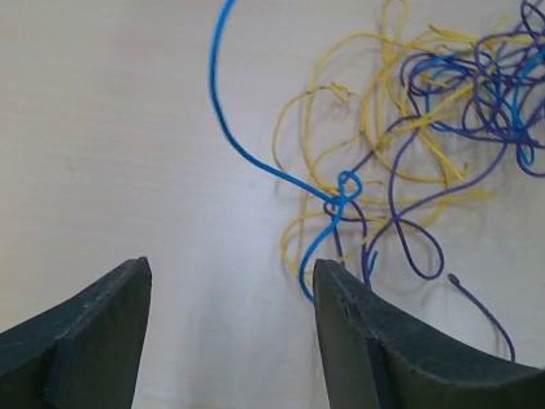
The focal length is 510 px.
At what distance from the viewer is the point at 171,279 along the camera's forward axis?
251 millimetres

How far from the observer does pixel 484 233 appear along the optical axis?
0.26 metres

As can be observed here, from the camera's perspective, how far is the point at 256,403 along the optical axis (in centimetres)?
22.9

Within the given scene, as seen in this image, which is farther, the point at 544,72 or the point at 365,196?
the point at 544,72

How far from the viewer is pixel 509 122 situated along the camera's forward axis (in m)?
0.29

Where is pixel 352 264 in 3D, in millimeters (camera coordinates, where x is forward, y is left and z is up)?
(255, -40, -30)

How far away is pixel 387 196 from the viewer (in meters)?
0.27

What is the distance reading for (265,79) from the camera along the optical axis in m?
0.30

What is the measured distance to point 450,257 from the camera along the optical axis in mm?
256

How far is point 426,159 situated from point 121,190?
16.5 centimetres

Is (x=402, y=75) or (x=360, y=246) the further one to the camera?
(x=402, y=75)

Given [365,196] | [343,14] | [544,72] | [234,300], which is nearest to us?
[234,300]

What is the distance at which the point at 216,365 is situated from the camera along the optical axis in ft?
0.77

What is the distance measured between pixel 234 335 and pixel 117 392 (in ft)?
0.43

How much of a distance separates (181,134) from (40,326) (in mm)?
203

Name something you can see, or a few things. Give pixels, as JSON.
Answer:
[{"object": "blue cable", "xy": [223, 13]}]

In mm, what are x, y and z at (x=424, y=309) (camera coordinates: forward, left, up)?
(246, -73, -51)

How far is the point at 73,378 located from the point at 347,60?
0.849 ft
